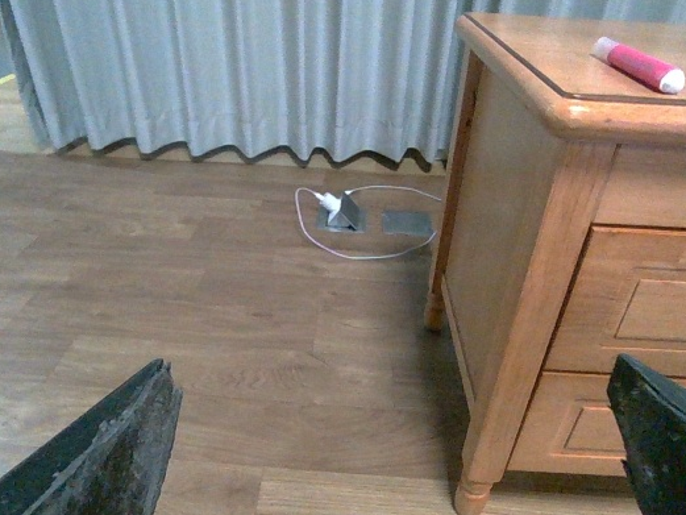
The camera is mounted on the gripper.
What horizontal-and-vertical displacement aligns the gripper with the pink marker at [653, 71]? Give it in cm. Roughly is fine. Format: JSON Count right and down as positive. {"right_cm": 21, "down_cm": -1}
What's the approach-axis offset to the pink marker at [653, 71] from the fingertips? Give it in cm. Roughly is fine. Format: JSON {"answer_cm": 31}
